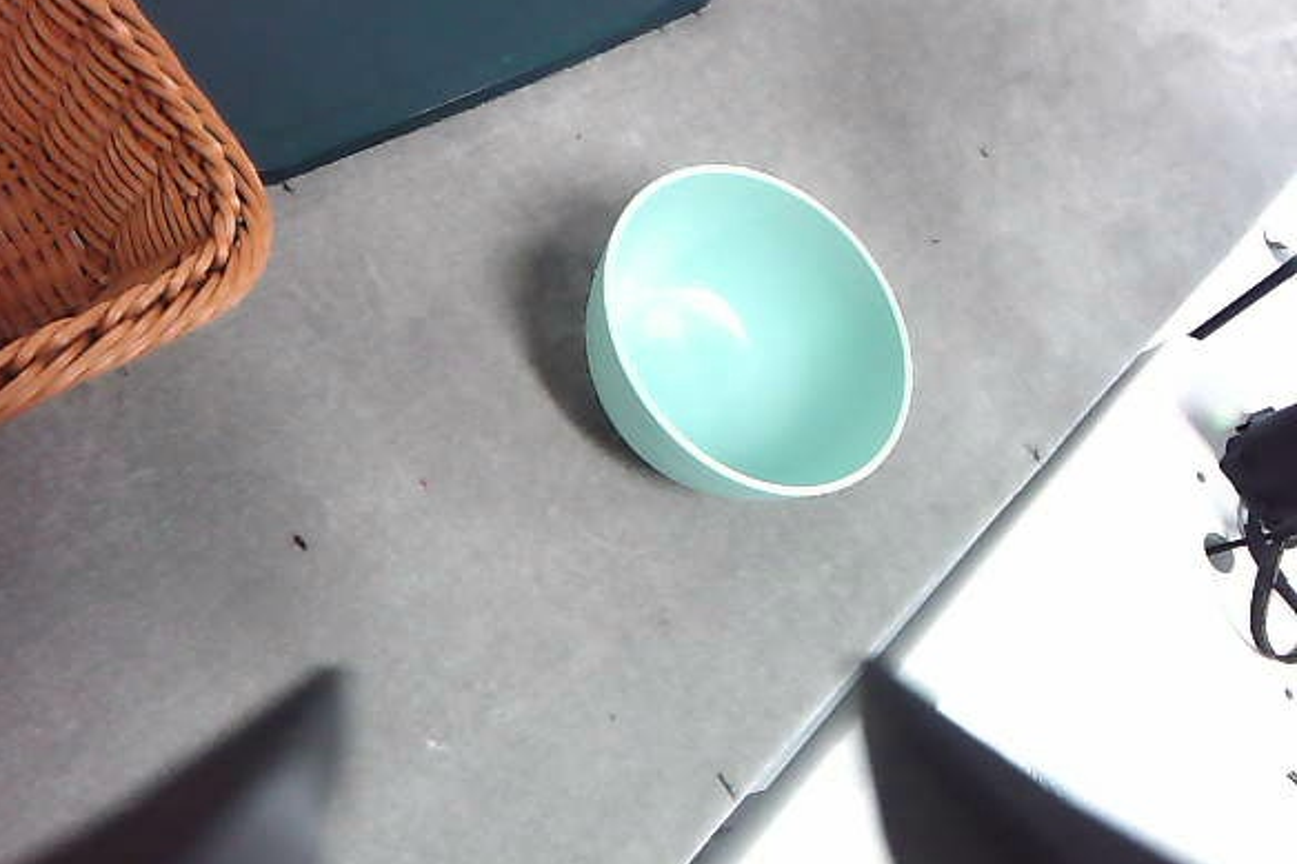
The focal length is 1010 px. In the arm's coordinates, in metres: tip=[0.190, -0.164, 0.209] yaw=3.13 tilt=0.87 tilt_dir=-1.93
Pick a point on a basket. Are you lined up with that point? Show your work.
Basket: pixel (78, 223)
Where the gripper would land, going straight down: (358, 827)
Error right in the image ≈ -0.100 m
Error up in the image ≈ 0.161 m
Image right, in the arm's axes = (cos(yaw), sin(yaw)) = (cos(3.13), sin(3.13)) = (-1.000, 0.012)
Image up, in the arm's axes = (-sin(yaw), cos(yaw)) = (-0.012, -1.000)
Move = error right × image right + error up × image up = -0.100 × (-1.000, 0.012) + 0.161 × (-0.012, -1.000) = (0.098, -0.162) m
New position = tip + move = (0.190, -0.164) + (0.098, -0.162) = (0.288, -0.326) m
Distance to move = √(0.098² + (-0.162)²) = 0.189 m
Lined up (within 0.02 m)? 0.189 ≥ 0.02, so no
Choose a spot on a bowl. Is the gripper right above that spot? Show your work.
Bowl: pixel (753, 336)
Where the gripper would land, going straight down: (358, 827)
Error right in the image ≈ 0.136 m
Error up in the image ≈ 0.184 m
Image right, in the arm's axes = (cos(yaw), sin(yaw)) = (cos(3.13), sin(3.13)) = (-1.000, 0.012)
Image up, in the arm's axes = (-sin(yaw), cos(yaw)) = (-0.012, -1.000)
Move = error right × image right + error up × image up = 0.136 × (-1.000, 0.012) + 0.184 × (-0.012, -1.000) = (-0.138, -0.182) m
New position = tip + move = (0.190, -0.164) + (-0.138, -0.182) = (0.052, -0.346) m
Distance to move = √((-0.138)² + (-0.182)²) = 0.228 m
Lined up (within 0.02 m)? 0.228 ≥ 0.02, so no
